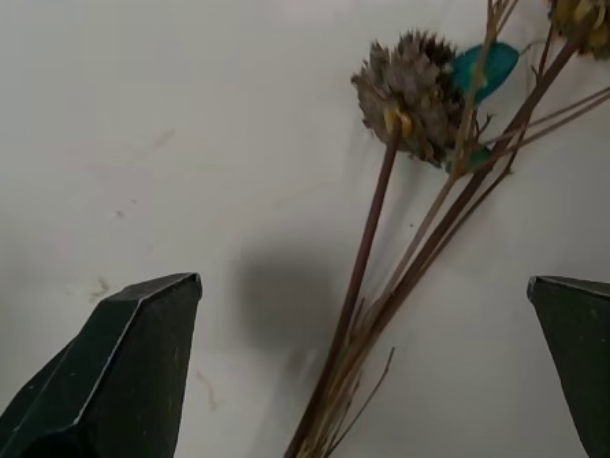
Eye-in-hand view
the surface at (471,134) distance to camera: 5 in
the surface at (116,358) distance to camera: 3 in
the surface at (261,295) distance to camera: 5 in
